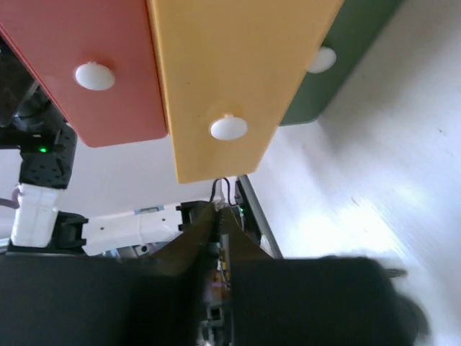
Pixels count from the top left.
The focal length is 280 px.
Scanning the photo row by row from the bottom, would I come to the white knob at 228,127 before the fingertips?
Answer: No.
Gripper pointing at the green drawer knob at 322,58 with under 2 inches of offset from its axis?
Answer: no
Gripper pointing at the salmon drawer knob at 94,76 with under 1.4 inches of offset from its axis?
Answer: no
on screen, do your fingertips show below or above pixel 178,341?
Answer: In the photo, the fingertips are above pixel 178,341.
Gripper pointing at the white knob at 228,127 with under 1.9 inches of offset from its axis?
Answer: yes
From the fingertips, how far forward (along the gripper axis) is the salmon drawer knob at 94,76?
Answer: Estimated 2.8 inches.
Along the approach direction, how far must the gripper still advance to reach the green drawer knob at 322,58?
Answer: I'd say 3.9 inches.
